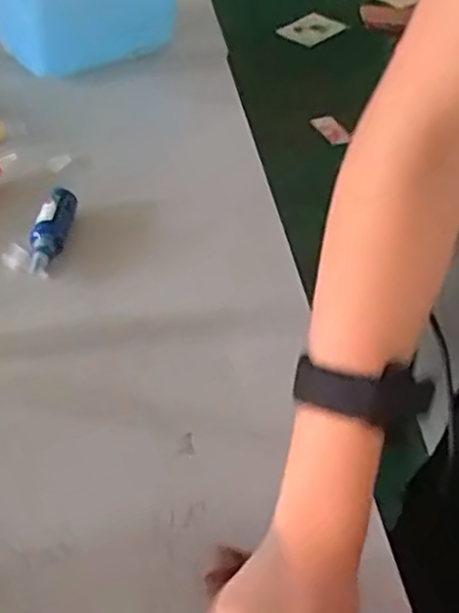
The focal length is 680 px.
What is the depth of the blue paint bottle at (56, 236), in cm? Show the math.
Opposite edges: (66, 188), (34, 273)
True span ~ 8.4 cm
Span in the image = sqrt((66 - 34)**2 + (273 - 188)**2) = 91 px
Depth = focal length * true span / span in the image = 680 * 8.4 / 91 = 62.8 cm
